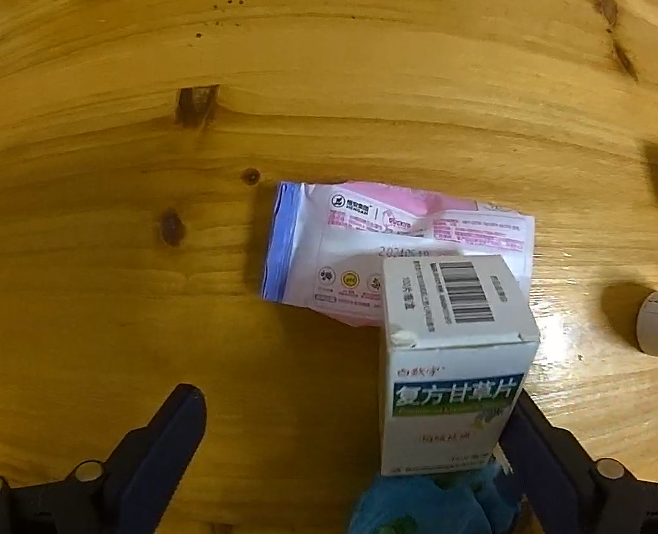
Q: please estimate depth for point (583, 202)
A: roughly 13.9 cm
Q: Where along the depth axis is point (25, 294), counting from the camera?
A: roughly 13.1 cm
Q: Any idea how far point (216, 150) is from point (25, 294)?
A: roughly 10.5 cm
Q: Need depth of point (494, 7) from the camera.
A: roughly 13.9 cm
Q: What's the as-the-crow-flies distance from point (60, 273) to point (508, 148)?
A: roughly 18.7 cm
Q: what is distance between point (321, 412) and point (494, 7)
A: roughly 19.0 cm
Q: Depth estimate for point (60, 273), please.
A: roughly 13.2 cm
